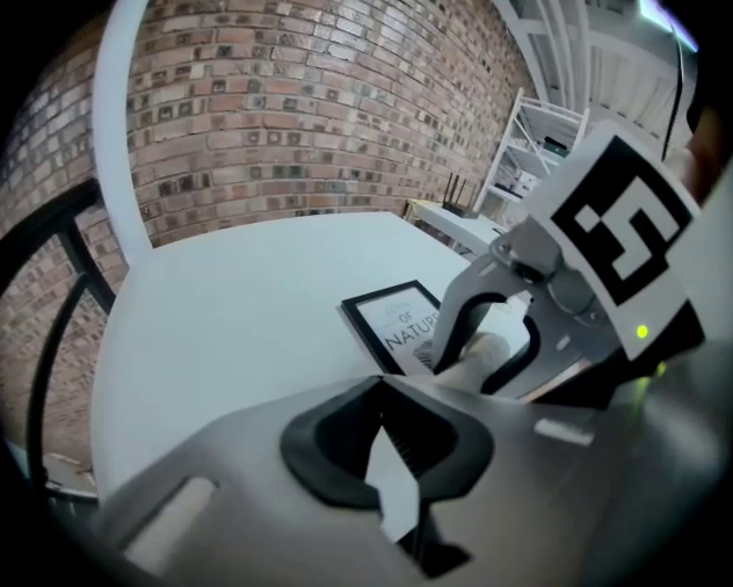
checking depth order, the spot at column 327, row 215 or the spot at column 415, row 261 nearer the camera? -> The spot at column 415, row 261.
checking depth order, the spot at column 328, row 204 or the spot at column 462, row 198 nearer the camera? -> The spot at column 328, row 204.
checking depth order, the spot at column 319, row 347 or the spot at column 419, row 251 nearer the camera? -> The spot at column 319, row 347.
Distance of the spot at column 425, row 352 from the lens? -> Roughly 0.225 m.
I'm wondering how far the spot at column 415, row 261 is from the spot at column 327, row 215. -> Straight line: 0.303 m.
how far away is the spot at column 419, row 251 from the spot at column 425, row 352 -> They're about 0.297 m apart.
